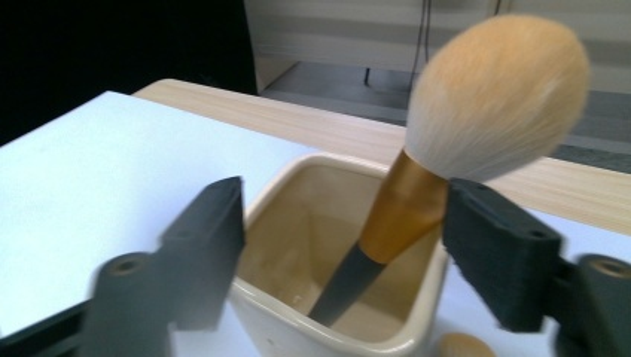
Edge to edge, the gold ferrule spans 1 inch.
Along the camera's viewing axis, the gold ferrule is 5 inches out.
Straight-line distance, the gold ferrule at (x=407, y=213) to the makeup brush at (x=500, y=92): 2 inches.
